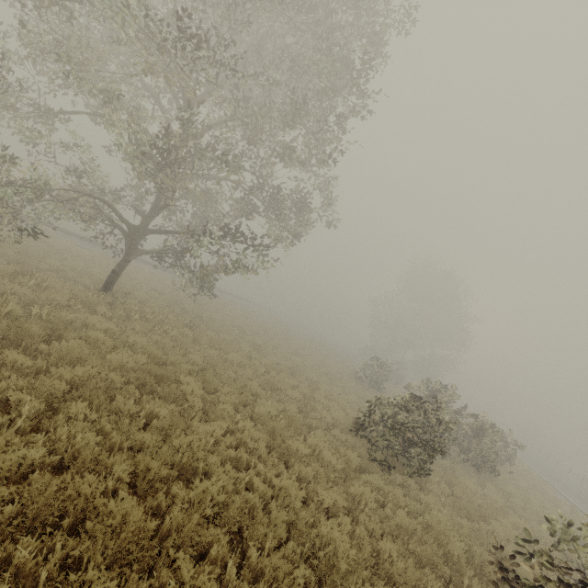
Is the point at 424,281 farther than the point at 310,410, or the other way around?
the point at 424,281

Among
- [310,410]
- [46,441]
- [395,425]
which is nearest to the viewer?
[46,441]

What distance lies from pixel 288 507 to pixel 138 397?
412cm

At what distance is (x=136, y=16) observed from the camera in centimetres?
756

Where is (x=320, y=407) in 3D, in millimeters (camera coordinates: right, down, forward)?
(1072, 4646, 12039)

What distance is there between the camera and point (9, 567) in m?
3.11

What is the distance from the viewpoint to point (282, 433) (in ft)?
27.2

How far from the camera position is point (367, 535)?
6051mm

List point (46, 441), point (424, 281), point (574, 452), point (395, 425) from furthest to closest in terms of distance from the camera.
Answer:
point (574, 452)
point (424, 281)
point (395, 425)
point (46, 441)

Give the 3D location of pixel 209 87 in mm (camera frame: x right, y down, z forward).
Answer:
(-3780, -9175, 13078)

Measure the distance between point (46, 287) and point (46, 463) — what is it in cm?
871

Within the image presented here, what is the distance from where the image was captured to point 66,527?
359 cm

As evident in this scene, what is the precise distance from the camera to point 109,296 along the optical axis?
525 inches

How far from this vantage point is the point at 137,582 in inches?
126

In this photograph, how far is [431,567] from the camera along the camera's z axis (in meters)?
6.15

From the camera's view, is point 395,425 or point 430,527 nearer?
point 430,527

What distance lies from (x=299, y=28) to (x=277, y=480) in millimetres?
15235

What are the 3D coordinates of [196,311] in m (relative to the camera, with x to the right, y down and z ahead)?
(-6.48, 1.19, 19.48)

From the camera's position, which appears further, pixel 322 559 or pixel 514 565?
pixel 514 565

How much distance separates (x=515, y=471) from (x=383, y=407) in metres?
14.8

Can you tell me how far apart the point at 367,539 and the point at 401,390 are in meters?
30.4
